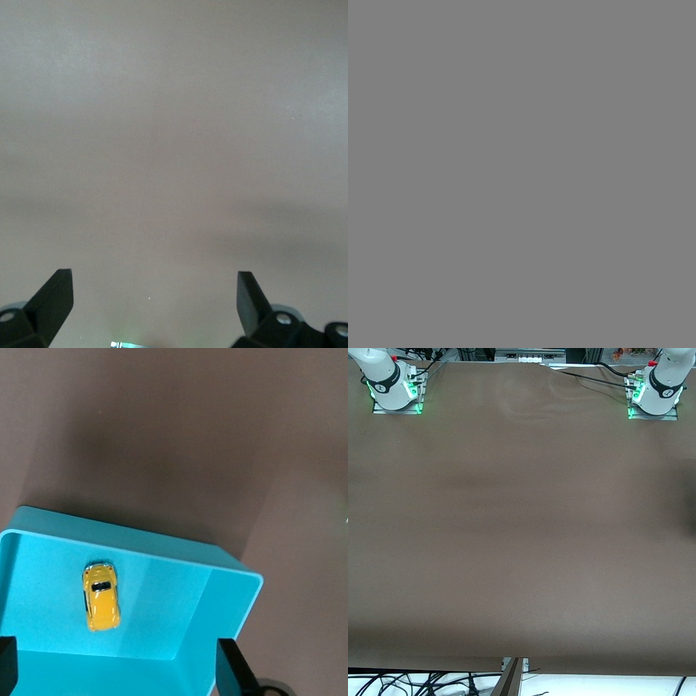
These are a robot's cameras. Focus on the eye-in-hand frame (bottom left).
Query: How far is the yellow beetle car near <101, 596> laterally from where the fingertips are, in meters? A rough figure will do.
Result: 0.04 meters to the left
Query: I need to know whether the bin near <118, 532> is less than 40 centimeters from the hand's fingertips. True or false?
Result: true
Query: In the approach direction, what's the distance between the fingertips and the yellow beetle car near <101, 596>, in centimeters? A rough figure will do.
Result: 29 centimeters
